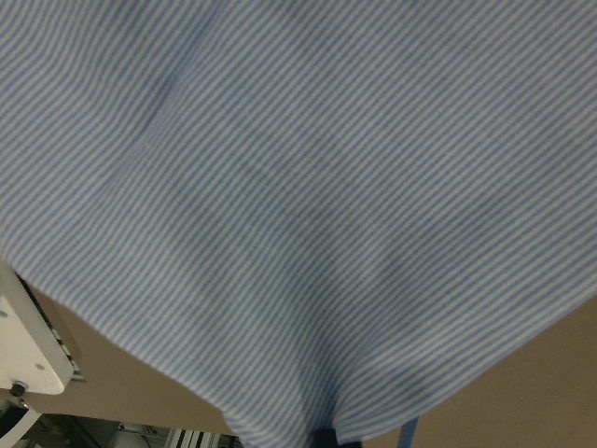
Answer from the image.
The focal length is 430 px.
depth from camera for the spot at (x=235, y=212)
16.2 centimetres
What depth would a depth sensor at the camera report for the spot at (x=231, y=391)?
16.3 centimetres
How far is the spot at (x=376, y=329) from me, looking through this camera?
16.0 centimetres
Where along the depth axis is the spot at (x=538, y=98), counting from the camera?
14.9 centimetres
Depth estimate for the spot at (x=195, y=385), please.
16.2 centimetres
